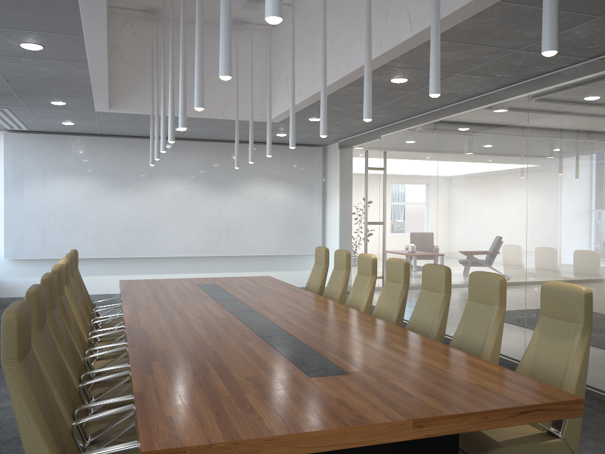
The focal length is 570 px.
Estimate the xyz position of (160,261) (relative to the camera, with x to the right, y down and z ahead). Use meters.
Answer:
(-3.05, 0.75, 12.37)

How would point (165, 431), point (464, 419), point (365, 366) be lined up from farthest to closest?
1. point (365, 366)
2. point (464, 419)
3. point (165, 431)

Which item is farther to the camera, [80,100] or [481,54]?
[80,100]

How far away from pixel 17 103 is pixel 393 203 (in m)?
6.21

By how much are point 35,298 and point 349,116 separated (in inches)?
264

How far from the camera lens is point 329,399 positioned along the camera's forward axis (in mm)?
3054

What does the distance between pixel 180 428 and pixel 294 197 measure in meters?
10.6

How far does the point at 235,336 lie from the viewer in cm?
462

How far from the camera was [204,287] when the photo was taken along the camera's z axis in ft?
25.4

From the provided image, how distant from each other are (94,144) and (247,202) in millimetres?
3380

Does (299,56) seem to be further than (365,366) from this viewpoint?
Yes

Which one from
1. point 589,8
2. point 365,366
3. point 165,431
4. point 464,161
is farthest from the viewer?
point 464,161

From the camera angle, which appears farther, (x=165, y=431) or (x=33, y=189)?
(x=33, y=189)

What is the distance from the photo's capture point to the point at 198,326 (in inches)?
198

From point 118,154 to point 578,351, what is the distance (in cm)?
1007

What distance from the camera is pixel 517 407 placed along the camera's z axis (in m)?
2.95

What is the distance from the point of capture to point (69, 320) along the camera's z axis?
5.09 metres

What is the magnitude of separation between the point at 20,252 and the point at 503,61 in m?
9.57

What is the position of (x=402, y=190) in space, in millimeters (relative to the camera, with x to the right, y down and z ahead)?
(1719, -632, 9823)

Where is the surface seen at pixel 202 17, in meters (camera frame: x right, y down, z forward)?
(-0.72, -1.50, 4.11)

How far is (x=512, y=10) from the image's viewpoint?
4531 mm

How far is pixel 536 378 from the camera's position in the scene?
412 centimetres

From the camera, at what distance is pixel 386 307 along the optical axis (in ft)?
20.7
